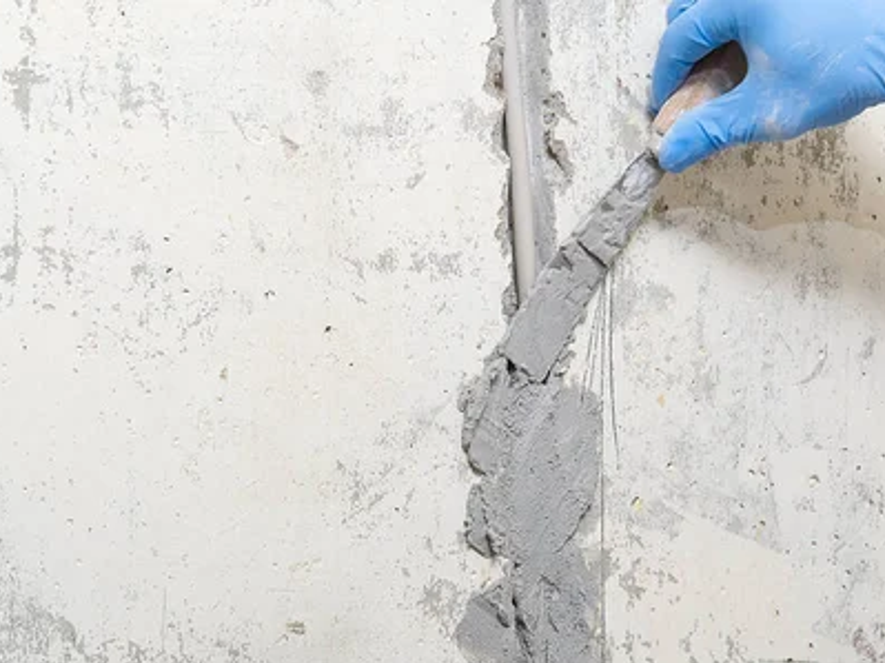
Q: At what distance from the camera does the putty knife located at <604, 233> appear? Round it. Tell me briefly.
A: Around 0.86 m.
